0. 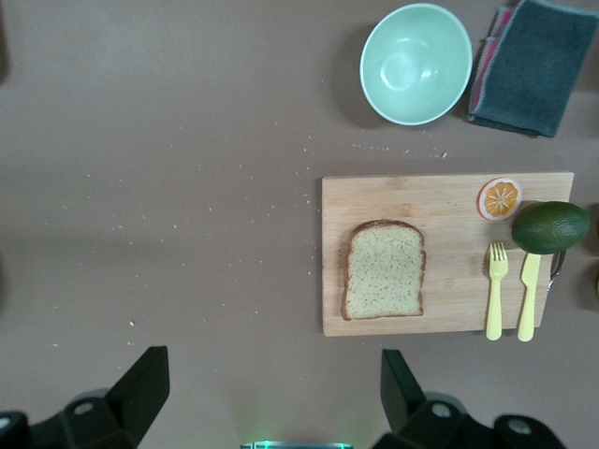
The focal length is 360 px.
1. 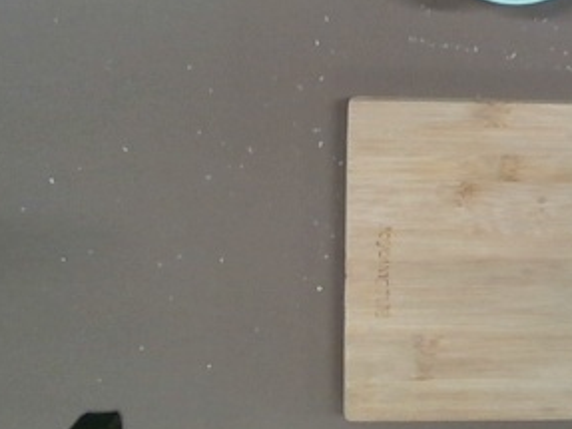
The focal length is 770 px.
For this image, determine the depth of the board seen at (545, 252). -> Roughly 52.4 centimeters.
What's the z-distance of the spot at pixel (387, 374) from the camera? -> Looks like 56.2 centimeters.
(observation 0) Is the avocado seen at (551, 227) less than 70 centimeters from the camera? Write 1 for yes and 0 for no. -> 1
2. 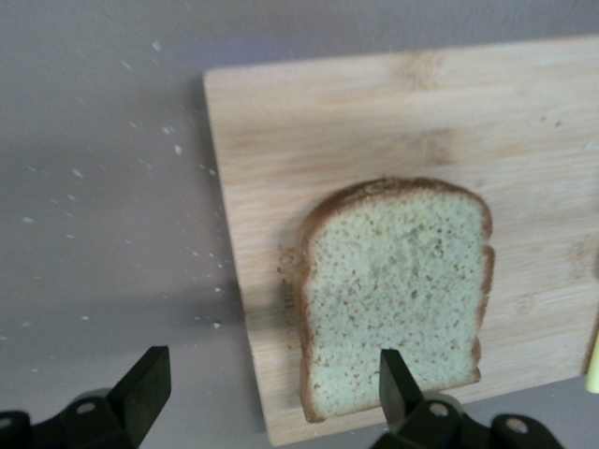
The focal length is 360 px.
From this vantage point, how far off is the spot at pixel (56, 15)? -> Roughly 14.5 centimeters from the viewpoint.
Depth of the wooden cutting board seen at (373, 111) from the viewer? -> That's 17.0 centimeters.
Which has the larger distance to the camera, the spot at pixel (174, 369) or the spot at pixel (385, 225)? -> The spot at pixel (174, 369) is deeper.
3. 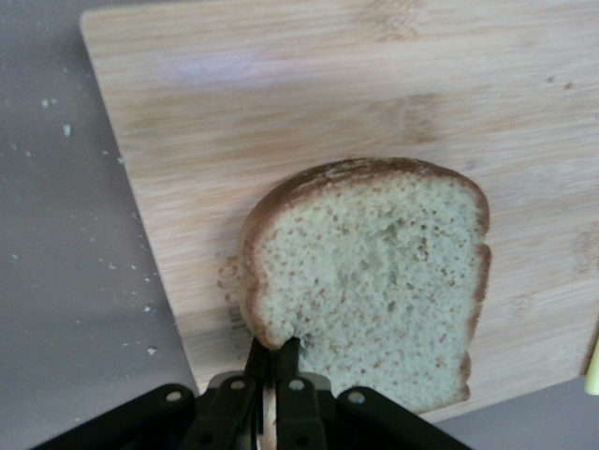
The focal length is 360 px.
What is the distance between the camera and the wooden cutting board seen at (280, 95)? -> Roughly 12.5 centimeters.
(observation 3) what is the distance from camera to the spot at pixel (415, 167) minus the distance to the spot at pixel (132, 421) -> About 3.5 centimeters.
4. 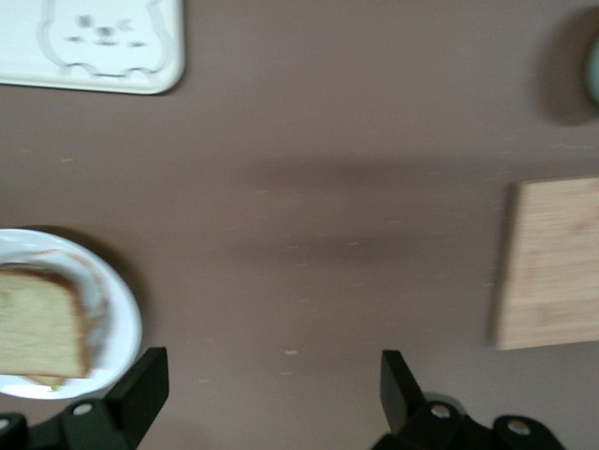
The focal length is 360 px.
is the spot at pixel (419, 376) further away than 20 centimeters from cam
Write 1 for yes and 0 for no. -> 1
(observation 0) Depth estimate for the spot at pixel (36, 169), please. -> Close to 46.2 centimeters.
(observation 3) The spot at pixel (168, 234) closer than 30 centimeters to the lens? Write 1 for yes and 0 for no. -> 1
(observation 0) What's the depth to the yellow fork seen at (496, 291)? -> 51.6 centimeters.
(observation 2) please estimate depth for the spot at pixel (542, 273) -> Around 22.9 centimeters.
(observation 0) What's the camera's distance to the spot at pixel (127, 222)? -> Around 48.8 centimeters.
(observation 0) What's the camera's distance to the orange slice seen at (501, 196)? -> Roughly 47.0 centimeters from the viewpoint.
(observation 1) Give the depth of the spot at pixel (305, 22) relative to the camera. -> 50.5 centimeters or so.
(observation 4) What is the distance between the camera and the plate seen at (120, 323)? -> I'd say 42.6 centimeters.
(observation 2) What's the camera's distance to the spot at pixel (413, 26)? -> About 17.1 centimeters.
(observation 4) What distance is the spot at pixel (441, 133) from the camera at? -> The depth is 40.7 centimeters.
